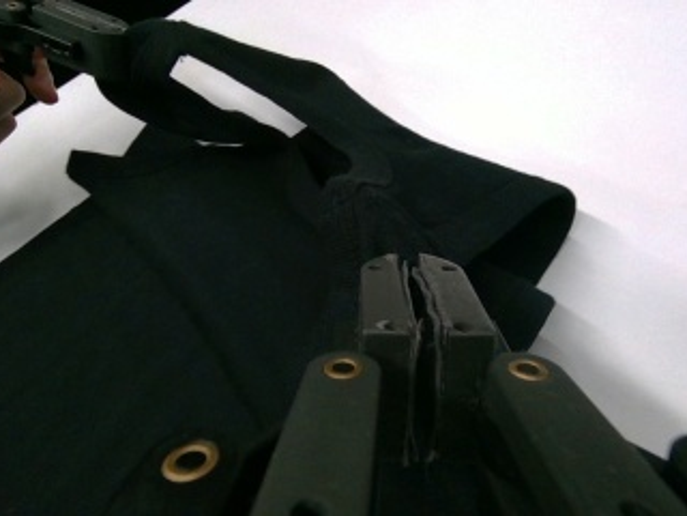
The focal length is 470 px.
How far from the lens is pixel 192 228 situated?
0.256 meters

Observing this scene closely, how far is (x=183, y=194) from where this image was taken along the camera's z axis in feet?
0.909

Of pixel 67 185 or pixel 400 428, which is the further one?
pixel 67 185

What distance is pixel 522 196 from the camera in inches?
7.19

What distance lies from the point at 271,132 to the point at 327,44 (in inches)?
4.46

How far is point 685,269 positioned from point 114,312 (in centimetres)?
26.4

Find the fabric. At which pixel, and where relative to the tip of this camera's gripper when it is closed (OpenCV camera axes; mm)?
(310, 274), offset (-28, 1, 107)

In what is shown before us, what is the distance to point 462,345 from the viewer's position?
7.3 cm

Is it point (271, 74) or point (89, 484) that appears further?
point (271, 74)

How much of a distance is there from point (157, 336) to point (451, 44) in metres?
0.248

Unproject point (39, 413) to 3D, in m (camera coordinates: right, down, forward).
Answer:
(-0.148, 0.076, 0.231)

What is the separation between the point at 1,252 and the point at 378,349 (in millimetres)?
355

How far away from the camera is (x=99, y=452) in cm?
20.6

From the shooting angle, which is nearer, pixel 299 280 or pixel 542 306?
pixel 542 306

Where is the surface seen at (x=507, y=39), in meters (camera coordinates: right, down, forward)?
(0.101, -0.134, 0.282)

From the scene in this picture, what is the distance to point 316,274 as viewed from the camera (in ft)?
0.717

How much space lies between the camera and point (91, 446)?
0.210m

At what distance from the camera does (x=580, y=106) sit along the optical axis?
0.230 meters
